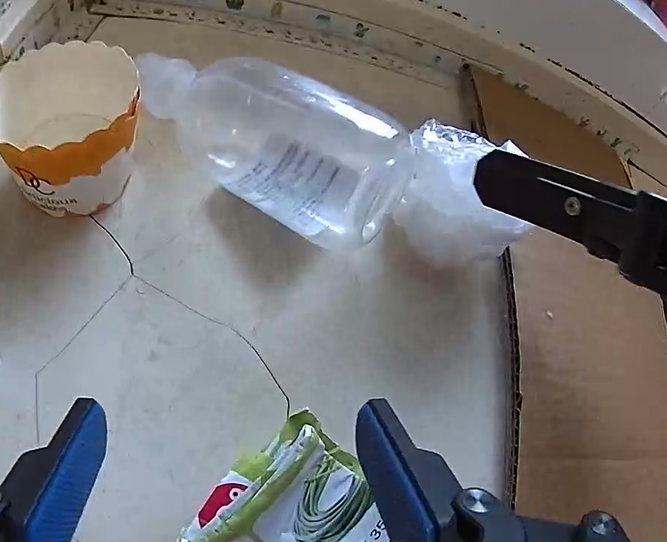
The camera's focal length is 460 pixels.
> Let me know how far beyond the spot at <74, 276> the spot at <618, 359> sits along the viewing direction. [cm] No need to be exact.
5
> What's the depth of the spot at <125, 285> in this frame in cm? No need to be exact.
14
> Of the spot at <405, 368> and the spot at <378, 86>, which is a longer way from the camera?
spot at <378, 86>
> Checking: how far is the spot at <305, 25> from my camera right now in cm? No need to be exact.
22
> Compute the depth of the spot at <145, 240> in camera coordinates. [cm] No need to be exact.
15
> How far are the spot at <74, 276> and the spot at <305, 25> from each other in cm? No need to be exact.
17
